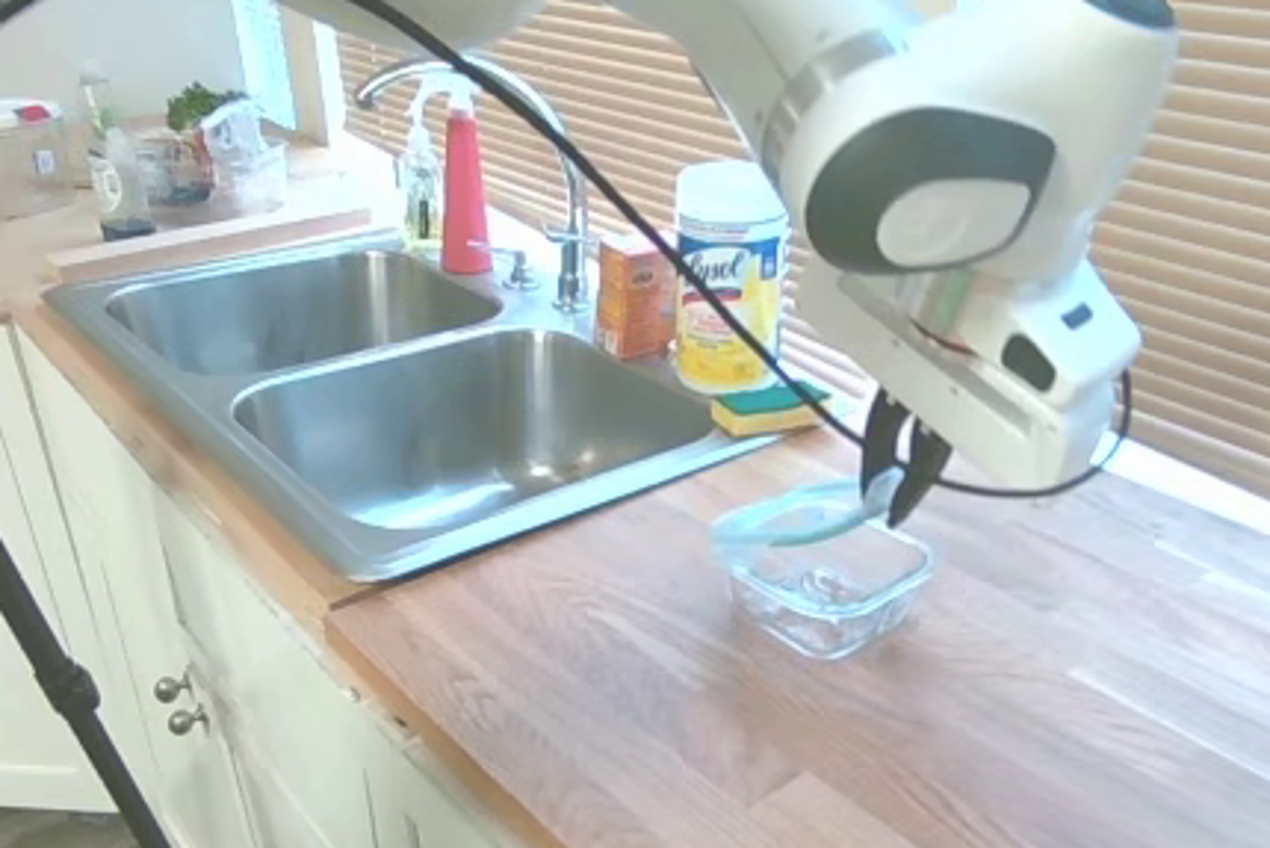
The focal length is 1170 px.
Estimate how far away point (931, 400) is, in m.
0.651
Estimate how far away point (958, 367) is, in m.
0.629
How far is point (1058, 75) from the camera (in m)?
0.471
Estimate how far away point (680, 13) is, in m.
0.511
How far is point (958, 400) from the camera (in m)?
0.636
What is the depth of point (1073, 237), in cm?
54.0
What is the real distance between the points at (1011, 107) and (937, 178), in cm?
4.5
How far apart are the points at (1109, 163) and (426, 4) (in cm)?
30.5
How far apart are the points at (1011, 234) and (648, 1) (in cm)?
18.4
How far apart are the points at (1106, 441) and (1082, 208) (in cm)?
12.7
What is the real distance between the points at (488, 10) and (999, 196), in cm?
22.8
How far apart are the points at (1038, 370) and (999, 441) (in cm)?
6.7
